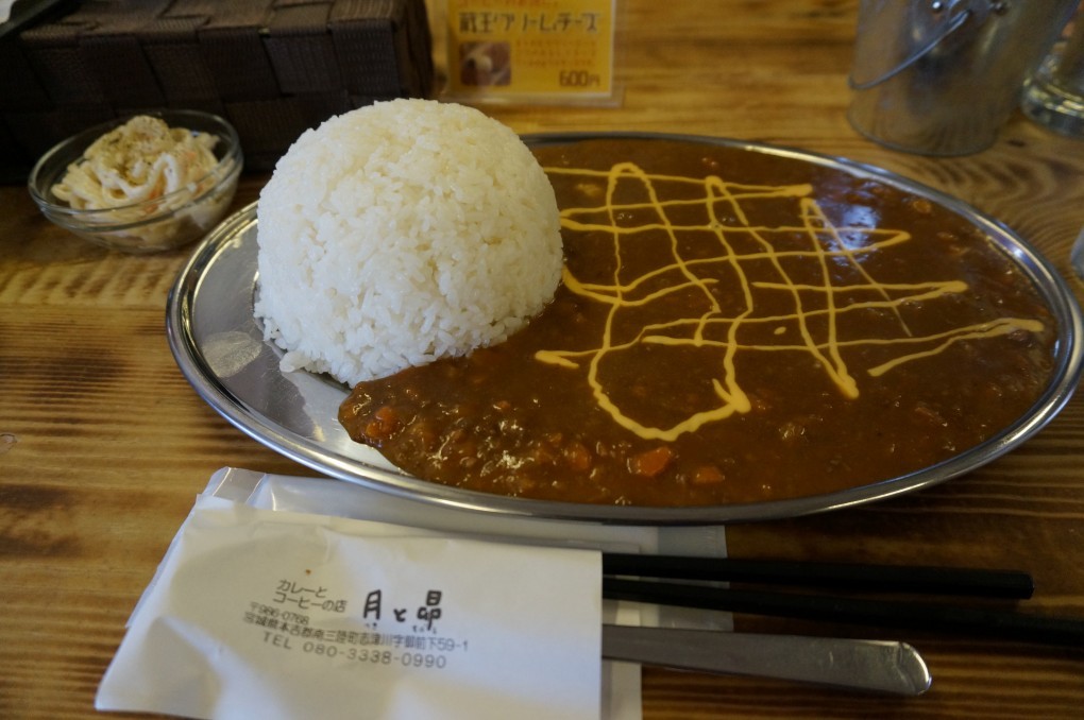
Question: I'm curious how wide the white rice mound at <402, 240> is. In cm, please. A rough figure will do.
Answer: 10 centimetres

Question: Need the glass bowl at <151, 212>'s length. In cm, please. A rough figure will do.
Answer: 8 centimetres

